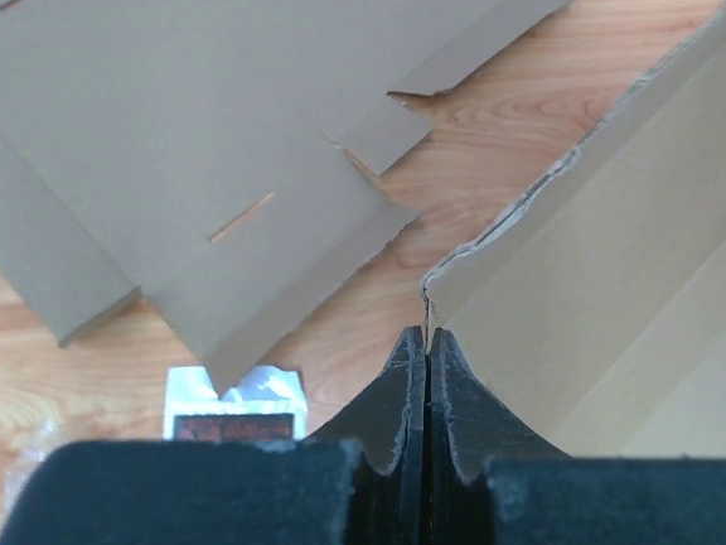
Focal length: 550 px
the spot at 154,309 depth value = 16.2 in
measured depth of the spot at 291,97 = 17.3 in
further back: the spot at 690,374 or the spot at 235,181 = the spot at 235,181
